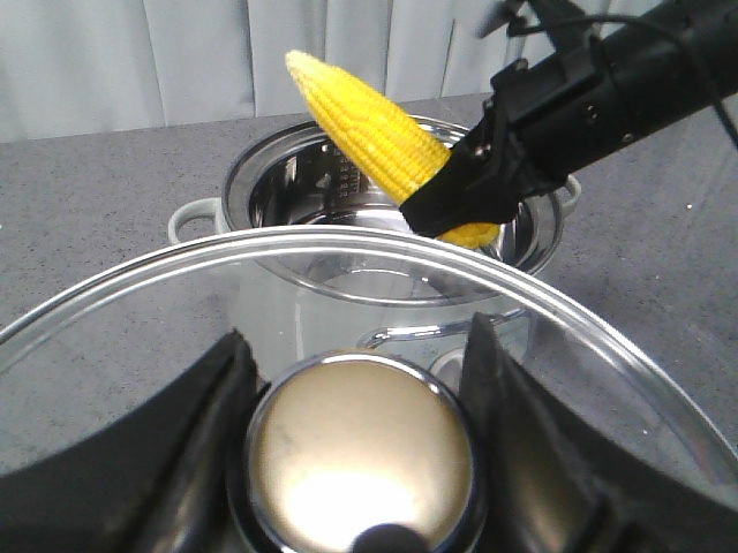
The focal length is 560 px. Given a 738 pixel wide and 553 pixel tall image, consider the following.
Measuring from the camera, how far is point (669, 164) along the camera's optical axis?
0.731 m

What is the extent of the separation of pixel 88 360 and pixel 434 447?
411 millimetres

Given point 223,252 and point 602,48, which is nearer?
point 223,252

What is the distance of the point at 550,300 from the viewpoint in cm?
19.9

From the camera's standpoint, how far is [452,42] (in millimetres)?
805

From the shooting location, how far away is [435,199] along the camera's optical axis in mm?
344

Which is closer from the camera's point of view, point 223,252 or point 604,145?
point 223,252

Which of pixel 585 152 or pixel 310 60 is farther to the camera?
pixel 310 60

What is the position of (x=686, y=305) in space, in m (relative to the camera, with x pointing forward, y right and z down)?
(0.521, 0.289, 0.050)

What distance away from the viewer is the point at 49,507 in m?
0.062

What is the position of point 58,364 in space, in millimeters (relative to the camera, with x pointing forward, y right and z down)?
(427, -233, 85)

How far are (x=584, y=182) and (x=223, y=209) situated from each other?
0.479m

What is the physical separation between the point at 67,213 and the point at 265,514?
0.576 meters

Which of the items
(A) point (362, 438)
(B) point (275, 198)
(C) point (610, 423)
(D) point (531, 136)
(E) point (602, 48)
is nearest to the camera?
(A) point (362, 438)

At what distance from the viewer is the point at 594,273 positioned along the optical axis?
549 millimetres

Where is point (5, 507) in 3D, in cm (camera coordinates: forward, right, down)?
(6.1, -3.9, 2.8)

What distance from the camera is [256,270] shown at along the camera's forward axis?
311 millimetres

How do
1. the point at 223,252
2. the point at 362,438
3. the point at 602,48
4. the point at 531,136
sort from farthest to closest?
the point at 531,136, the point at 602,48, the point at 223,252, the point at 362,438

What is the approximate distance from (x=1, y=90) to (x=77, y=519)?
72.1 centimetres

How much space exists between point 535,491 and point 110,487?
0.055 m

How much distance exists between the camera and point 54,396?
15.94 inches

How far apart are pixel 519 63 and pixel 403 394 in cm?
26.5

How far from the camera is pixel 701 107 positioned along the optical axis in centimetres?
26.9
